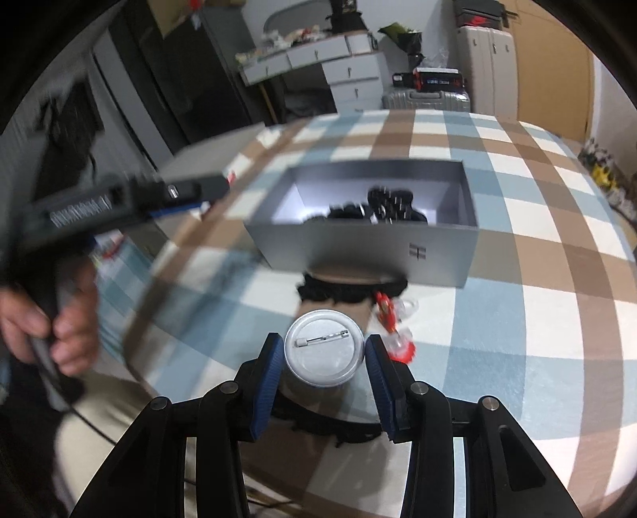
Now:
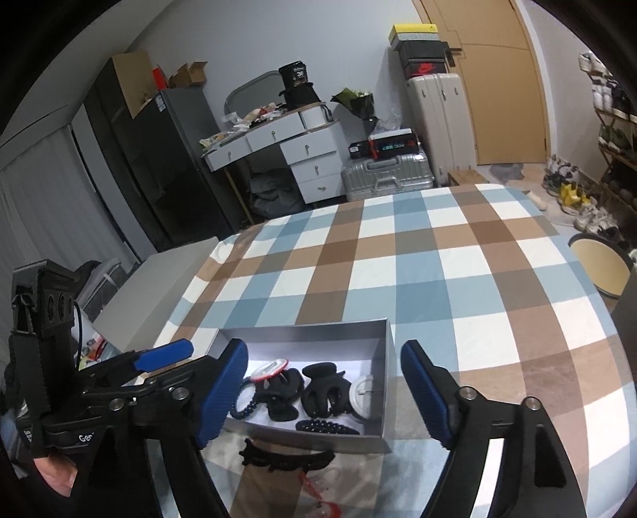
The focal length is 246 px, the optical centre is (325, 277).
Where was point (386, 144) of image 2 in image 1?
[432, 78]
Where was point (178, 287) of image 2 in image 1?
[222, 163]
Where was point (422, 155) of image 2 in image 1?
[465, 97]
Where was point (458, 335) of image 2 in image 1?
[509, 208]
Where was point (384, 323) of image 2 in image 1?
[460, 165]
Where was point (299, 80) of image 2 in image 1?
[348, 8]
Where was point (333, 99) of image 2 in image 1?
[380, 30]
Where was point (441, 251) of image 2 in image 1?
[489, 153]
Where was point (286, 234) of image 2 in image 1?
[338, 125]
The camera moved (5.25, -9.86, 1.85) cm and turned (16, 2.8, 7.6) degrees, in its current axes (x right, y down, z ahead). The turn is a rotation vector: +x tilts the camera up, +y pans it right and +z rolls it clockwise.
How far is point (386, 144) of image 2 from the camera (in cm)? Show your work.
Same point in image 1: (432, 78)
Lens distortion: too large to triangulate
Estimated depth ≈ 106.1 cm
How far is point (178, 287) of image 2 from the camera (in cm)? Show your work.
Same point in image 1: (222, 163)
Lens distortion: too large to triangulate
Estimated depth ≈ 44.9 cm
